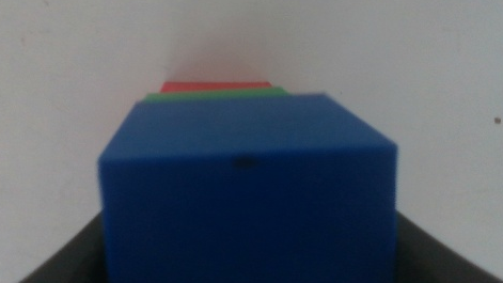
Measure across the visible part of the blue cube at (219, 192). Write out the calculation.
Real span ~ 5.8 cm
Opposite edges: (100, 192), (395, 192)
Span in pixels = 395 - 100 = 295 px
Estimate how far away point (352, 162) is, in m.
0.095
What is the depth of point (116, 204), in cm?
8.5
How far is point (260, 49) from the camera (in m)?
0.223
